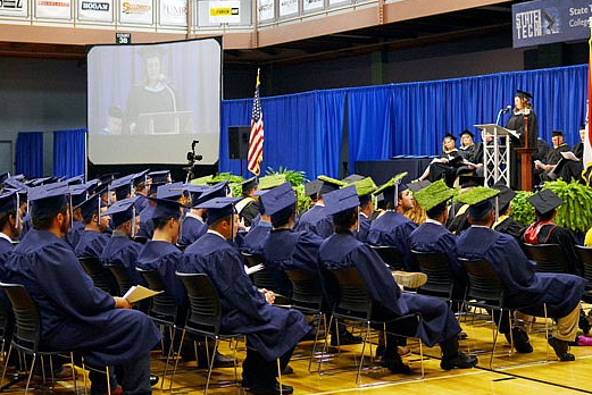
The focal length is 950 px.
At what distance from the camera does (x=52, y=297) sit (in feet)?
19.4

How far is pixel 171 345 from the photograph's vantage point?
7662 mm

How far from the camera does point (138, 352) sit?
6.04 metres

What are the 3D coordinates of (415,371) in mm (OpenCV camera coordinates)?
(938, 1371, 7519)

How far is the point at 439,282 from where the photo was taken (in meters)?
8.06

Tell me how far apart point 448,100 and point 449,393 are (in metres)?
14.3

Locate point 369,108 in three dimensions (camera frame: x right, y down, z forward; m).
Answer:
(1.73, -2.09, 22.27)

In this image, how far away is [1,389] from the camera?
7.09m

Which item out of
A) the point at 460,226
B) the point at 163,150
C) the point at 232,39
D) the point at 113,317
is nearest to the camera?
the point at 113,317

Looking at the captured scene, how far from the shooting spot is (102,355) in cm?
602

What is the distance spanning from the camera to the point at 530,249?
8605mm

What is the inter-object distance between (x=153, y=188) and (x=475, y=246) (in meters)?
6.06

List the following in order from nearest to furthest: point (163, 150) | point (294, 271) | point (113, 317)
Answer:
point (113, 317) < point (294, 271) < point (163, 150)

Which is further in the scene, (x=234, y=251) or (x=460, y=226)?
(x=460, y=226)

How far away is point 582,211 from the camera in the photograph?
495 inches

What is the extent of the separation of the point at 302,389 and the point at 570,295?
2.39 meters

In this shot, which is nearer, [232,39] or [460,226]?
[460,226]

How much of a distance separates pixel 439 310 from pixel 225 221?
70.1 inches

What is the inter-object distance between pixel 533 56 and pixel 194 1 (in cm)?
962

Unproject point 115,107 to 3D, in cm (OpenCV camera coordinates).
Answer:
(-416, -208, 2200)

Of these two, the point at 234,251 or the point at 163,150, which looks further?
the point at 163,150

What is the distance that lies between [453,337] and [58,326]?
3.13 m

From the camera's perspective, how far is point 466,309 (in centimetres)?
928
